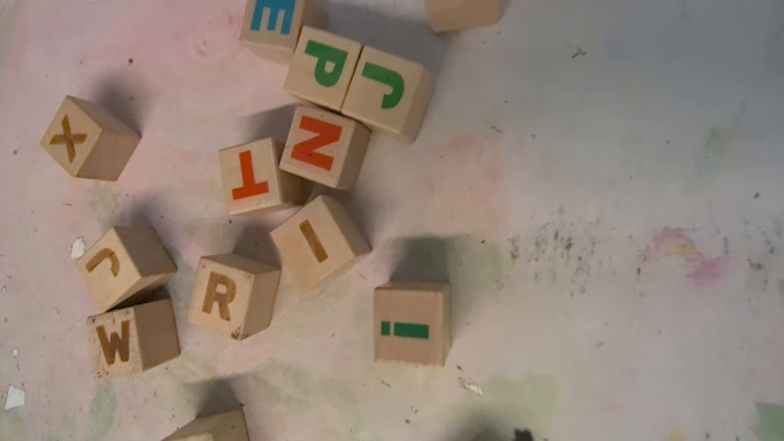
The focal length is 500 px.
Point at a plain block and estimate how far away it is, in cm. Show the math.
Pixel: (233, 294)
Opposite edges: (194, 288), (274, 305)
Span in pixels = √((274 - 194)² + (305 - 288)²) = 82 px
Physical span ≈ 4.0 cm
Distance = focal length × physical span / span in pixels = 500 × 4.0 / 82 = 24.4 cm
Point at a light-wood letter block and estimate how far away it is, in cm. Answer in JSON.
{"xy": [91, 141], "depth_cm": 25.9}
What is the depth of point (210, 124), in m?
0.27
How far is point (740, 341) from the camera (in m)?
0.20
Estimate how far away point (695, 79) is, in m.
0.21
